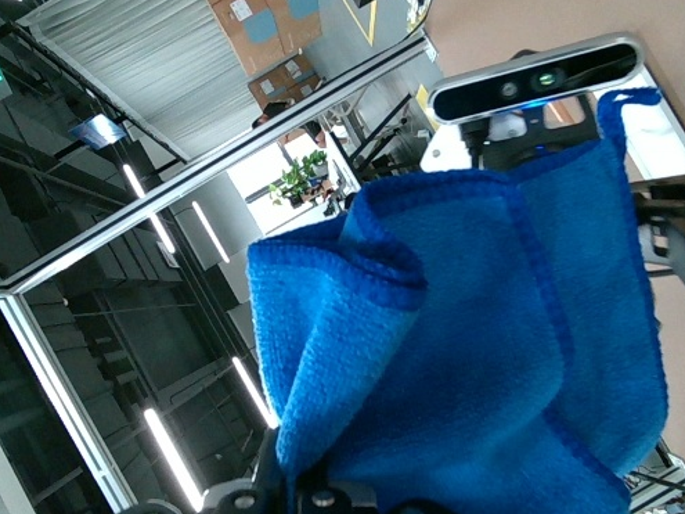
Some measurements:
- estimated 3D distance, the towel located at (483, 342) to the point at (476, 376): 0.4 in
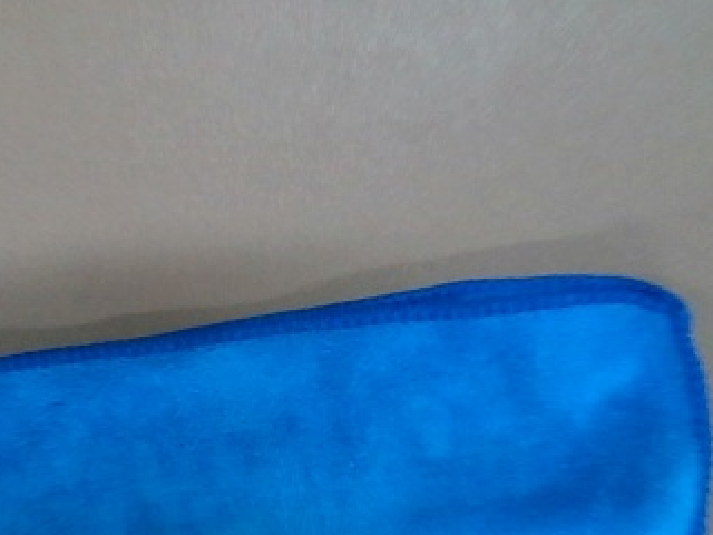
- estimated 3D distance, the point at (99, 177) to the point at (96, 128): 0.5 in
